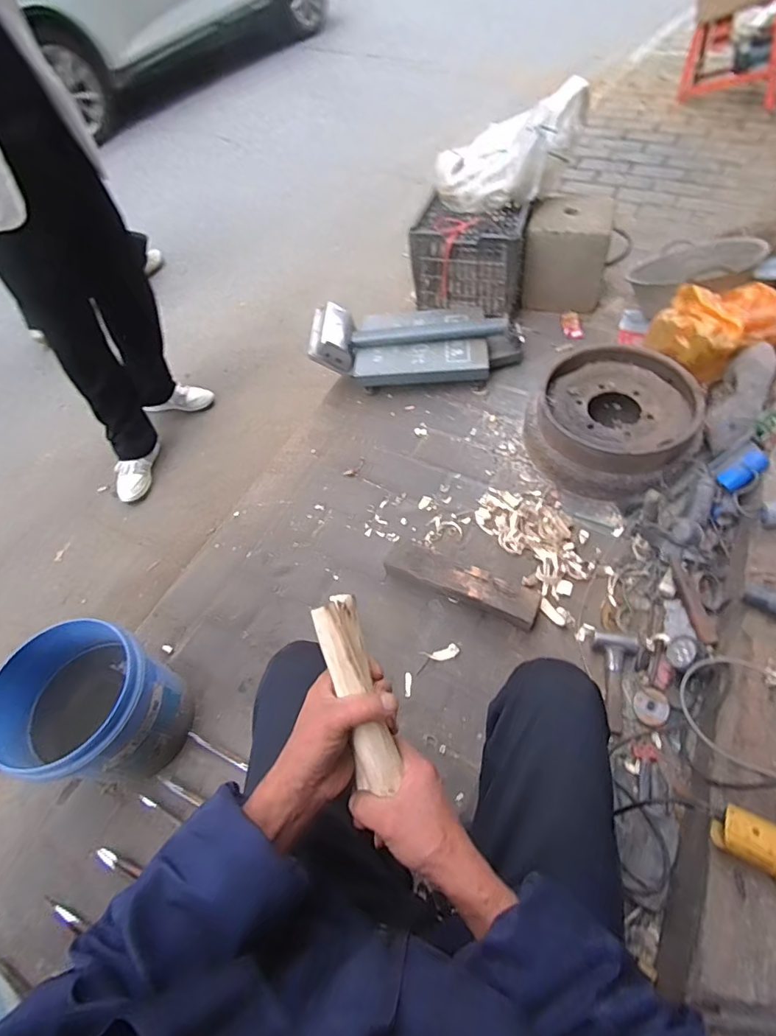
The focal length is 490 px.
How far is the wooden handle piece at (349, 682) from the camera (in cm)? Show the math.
Opposite edges: (331, 595), (383, 796)
True size ≈ 19.9 cm
Size in pixels = sqrt((383 - 331)^2 + (796 - 595)^2) = 208 px
Depth = focal length * true size / size in pixels = 490 * 19.9 / 208 = 46.9 cm
